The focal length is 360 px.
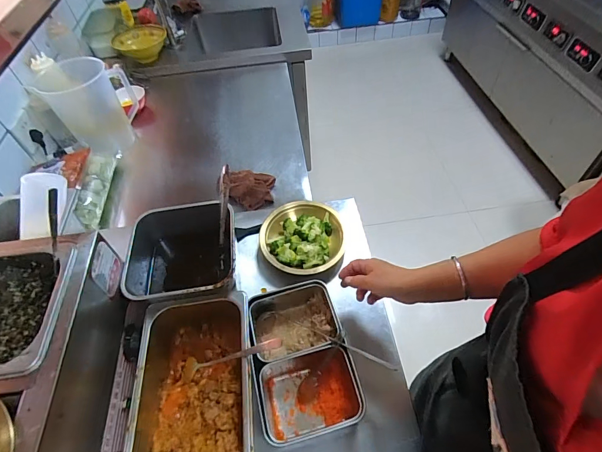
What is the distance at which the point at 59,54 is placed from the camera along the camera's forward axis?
1003mm

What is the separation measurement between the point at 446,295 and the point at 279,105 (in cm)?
80.6

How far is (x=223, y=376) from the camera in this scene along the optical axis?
0.571 meters

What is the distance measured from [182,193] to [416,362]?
0.711 meters

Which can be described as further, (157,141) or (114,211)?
(157,141)

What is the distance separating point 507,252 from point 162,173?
0.994m

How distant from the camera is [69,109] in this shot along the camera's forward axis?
89.7 cm

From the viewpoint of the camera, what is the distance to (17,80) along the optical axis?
883 mm

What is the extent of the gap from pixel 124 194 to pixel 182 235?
39.5 centimetres

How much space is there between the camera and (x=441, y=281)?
1.619ft

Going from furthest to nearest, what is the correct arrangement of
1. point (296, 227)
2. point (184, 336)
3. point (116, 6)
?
point (116, 6)
point (296, 227)
point (184, 336)

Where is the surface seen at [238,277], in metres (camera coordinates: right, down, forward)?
(-0.127, 0.103, 0.735)

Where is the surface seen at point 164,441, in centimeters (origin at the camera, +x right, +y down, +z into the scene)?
(-18.9, 29.6, 51.8)

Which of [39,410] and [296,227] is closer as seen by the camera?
[39,410]

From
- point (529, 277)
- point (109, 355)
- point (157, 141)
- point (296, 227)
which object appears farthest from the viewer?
point (157, 141)

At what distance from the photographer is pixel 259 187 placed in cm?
84.9

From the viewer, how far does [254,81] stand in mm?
1185

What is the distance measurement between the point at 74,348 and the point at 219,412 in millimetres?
223

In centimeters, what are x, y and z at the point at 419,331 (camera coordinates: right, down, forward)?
(26.3, 23.2, 81.2)

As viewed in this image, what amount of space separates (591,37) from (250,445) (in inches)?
70.96

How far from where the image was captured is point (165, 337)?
2.011 ft

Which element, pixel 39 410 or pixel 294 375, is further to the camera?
pixel 294 375

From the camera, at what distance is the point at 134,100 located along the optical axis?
3.272ft
